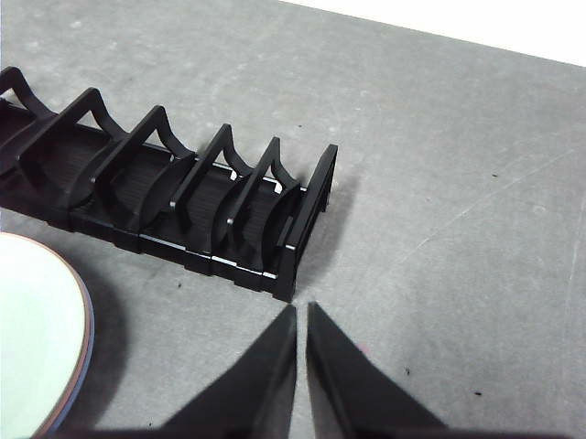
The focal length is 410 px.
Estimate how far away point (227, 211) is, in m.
0.374
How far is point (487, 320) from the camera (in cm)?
34.7
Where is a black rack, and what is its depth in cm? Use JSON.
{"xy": [234, 223], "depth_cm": 30.2}
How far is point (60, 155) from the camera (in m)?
0.412
